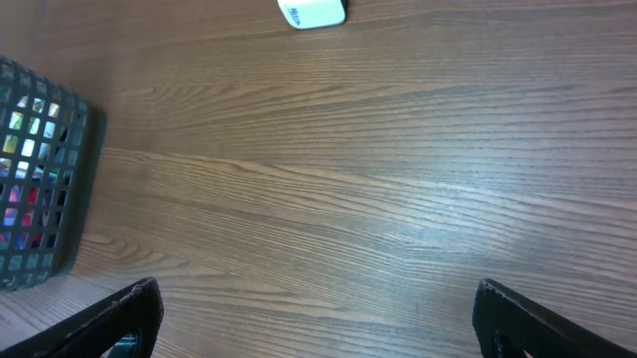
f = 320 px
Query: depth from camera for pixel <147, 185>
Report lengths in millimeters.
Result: It's 555 mm away.
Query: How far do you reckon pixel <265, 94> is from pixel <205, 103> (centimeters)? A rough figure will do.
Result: It's about 12 cm.
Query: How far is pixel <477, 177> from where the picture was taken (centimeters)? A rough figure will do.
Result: Close to 36 cm.
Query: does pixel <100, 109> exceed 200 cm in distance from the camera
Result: no
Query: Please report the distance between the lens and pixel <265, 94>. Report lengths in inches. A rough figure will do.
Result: The camera is 19 in from pixel <265, 94>.
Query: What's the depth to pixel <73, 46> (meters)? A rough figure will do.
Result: Roughly 0.74 m from the viewpoint.
